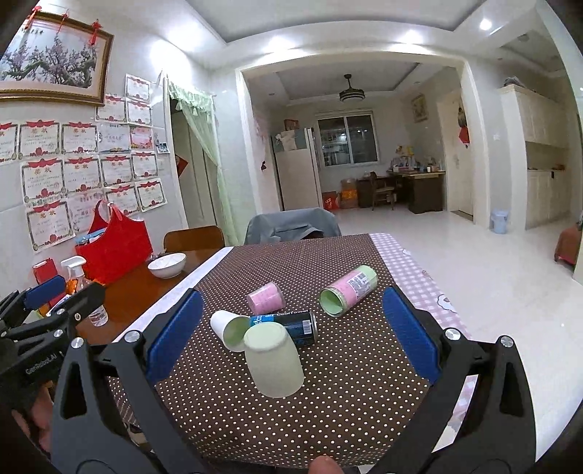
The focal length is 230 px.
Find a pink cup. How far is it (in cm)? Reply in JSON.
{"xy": [266, 298], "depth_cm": 46.4}
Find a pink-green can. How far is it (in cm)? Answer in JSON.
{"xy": [348, 290], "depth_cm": 42.6}
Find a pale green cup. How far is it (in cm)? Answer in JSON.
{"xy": [274, 360], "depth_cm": 24.6}
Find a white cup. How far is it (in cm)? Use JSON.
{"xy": [228, 328], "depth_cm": 35.5}
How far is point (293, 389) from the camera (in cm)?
26.2
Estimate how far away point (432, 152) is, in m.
3.667
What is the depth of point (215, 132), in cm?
240.0
